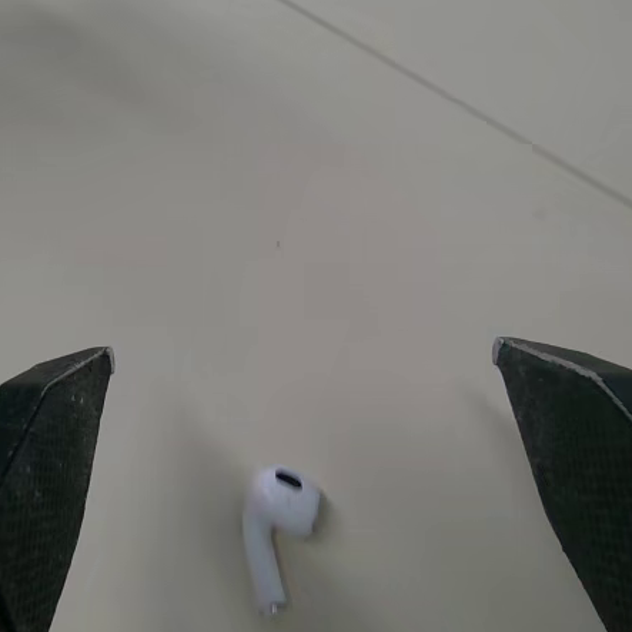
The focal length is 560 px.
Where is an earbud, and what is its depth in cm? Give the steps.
Pixel: (277, 518)
Edge pixels: (252, 584), (295, 472)
Size in pixels = √((295 − 252)² + (584 − 472)²) = 120 px
Actual size ≈ 2.6 cm
Depth = focal length × actual size / size in pixels = 560 × 2.6 / 120 = 12.1 cm
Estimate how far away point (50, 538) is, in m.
0.07
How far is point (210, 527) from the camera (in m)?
0.13
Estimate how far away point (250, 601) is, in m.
0.12
